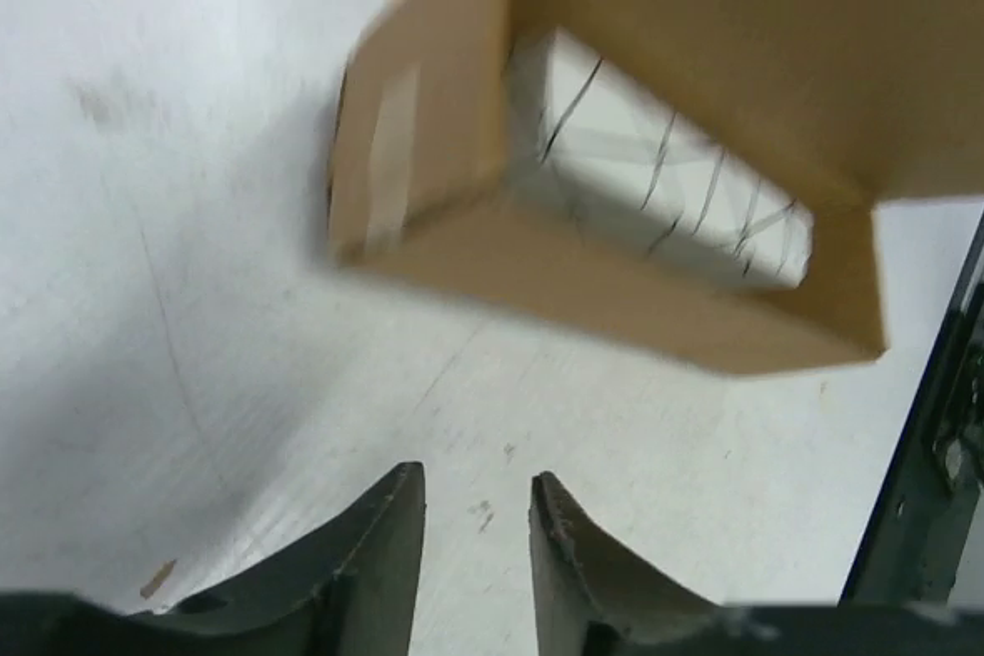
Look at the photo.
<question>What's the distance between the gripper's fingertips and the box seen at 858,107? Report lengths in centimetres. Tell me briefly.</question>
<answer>About 18.2 centimeters.</answer>
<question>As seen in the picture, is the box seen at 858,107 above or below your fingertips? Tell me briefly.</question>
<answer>In the picture, the box seen at 858,107 is above the fingertips.</answer>
